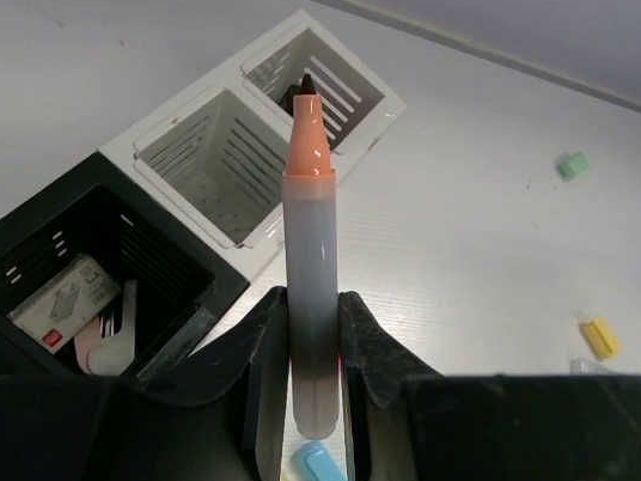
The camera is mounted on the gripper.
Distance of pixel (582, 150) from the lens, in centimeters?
About 62.5 centimeters.
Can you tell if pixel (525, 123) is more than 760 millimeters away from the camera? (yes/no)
no
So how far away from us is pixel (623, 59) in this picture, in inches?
I'd estimate 26.8 inches.
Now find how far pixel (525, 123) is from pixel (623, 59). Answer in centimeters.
The distance is about 23.4 centimeters.
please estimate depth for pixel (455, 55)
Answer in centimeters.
It's 60.1 centimeters away.
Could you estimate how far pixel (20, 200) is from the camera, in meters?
Pixel (20, 200) sits about 0.345 meters away.
